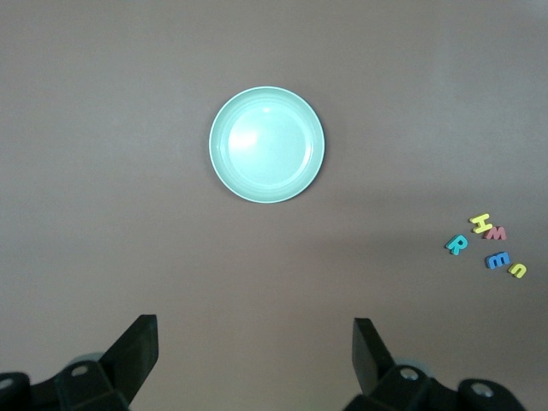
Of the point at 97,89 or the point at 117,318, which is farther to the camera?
the point at 117,318

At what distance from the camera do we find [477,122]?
58.8cm

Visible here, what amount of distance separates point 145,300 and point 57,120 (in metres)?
0.371

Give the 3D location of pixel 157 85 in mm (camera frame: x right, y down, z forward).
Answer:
(-212, -220, 587)

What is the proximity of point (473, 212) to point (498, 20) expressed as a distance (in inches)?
13.10

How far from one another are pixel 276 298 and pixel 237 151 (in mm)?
289

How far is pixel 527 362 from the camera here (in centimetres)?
65.4

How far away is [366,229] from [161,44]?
1.624ft

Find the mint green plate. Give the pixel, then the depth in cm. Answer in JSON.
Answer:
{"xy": [267, 145], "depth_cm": 59.4}

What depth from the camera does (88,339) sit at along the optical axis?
2.161 feet

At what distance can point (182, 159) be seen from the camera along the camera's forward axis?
60.5cm

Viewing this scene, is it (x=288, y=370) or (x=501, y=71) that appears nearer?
(x=501, y=71)

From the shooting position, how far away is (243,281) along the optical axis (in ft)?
2.090

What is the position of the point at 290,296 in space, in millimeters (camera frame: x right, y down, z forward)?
(27, 169, 640)

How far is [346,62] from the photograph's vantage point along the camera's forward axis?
57.7 centimetres

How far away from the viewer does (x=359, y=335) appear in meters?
0.138

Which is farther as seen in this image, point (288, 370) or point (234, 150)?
point (288, 370)

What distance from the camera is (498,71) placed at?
576mm
